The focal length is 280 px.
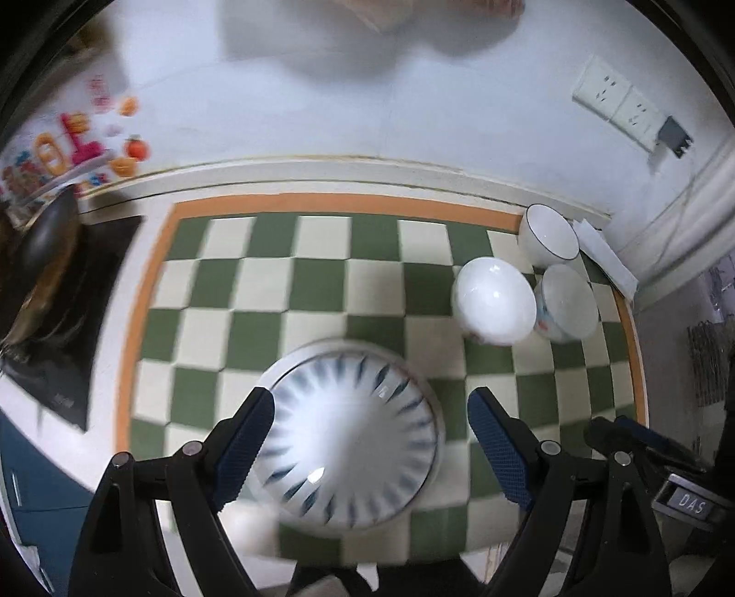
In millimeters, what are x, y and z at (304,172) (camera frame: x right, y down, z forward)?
(-108, -231, 415)

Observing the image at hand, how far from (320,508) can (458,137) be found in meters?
0.528

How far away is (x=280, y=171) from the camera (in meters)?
0.409

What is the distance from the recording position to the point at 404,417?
0.937ft

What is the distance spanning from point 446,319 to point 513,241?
20.6 centimetres

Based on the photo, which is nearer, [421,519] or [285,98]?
[421,519]

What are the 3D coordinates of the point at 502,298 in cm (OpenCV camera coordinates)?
(17.1, -1.8, 33.5)

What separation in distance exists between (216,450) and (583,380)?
1.566 ft

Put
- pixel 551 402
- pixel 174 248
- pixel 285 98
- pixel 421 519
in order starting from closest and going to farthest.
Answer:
pixel 421 519 < pixel 285 98 < pixel 551 402 < pixel 174 248

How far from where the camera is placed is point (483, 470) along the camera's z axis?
28.9 centimetres

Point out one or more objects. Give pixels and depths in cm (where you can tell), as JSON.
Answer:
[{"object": "folded white cloth", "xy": [603, 256], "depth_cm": 41.2}, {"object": "black cooktop", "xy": [77, 321]}, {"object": "wok", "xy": [44, 239]}, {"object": "green checked mat", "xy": [321, 285], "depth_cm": 36.1}]

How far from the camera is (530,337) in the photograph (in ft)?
1.186

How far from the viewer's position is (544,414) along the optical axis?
1.050ft

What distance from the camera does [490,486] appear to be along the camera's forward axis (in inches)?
11.09

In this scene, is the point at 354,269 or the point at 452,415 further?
the point at 354,269

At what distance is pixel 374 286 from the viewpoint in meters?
0.367

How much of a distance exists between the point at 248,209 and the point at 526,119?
1.495ft

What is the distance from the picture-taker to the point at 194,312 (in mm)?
329
